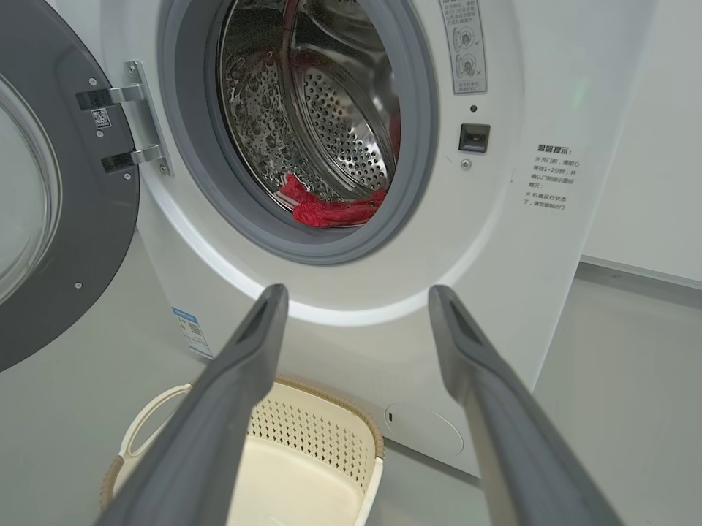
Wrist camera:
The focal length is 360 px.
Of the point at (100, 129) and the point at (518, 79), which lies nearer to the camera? the point at (518, 79)
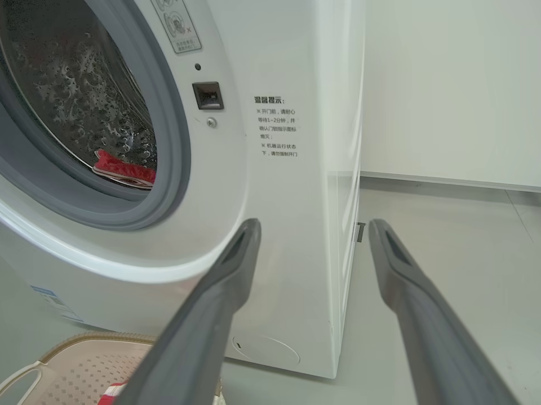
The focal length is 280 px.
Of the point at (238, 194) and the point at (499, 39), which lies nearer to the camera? the point at (238, 194)
